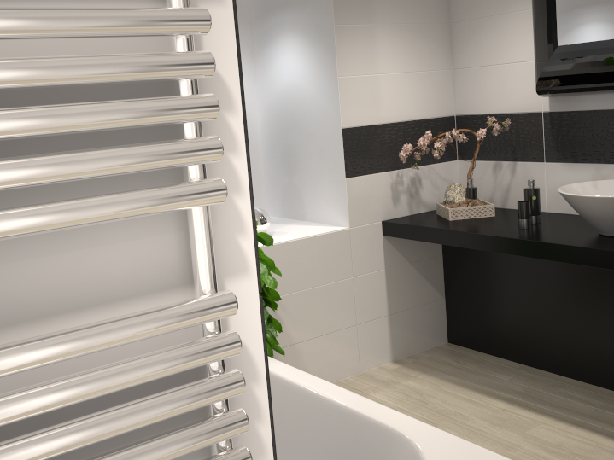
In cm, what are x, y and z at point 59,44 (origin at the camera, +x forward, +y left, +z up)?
(58, 19, 14)

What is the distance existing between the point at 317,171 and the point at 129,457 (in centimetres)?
384

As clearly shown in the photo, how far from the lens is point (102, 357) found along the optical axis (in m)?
0.63

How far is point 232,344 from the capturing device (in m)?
0.64

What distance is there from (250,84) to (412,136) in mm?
1086

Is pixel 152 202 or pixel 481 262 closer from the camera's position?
pixel 152 202

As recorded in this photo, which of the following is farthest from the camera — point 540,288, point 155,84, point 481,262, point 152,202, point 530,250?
point 481,262

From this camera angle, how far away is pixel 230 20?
665 mm

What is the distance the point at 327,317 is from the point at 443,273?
0.92 meters

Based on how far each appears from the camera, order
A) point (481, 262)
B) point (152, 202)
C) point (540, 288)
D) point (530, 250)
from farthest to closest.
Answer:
point (481, 262)
point (540, 288)
point (530, 250)
point (152, 202)

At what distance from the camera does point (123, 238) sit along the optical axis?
63 cm

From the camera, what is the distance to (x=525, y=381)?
4.08m

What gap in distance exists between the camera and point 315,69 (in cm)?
425

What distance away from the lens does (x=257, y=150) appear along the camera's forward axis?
15.8 ft

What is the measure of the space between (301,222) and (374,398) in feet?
3.72

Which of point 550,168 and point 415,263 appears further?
point 415,263

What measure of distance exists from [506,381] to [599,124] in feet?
4.71

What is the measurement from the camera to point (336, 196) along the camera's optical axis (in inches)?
169

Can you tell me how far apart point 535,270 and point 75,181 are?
12.6 feet

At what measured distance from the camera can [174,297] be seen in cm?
66

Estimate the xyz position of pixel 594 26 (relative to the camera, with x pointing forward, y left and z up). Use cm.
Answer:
(351, -135, 95)

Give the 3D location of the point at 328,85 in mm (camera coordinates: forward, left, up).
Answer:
(4176, -119, 803)
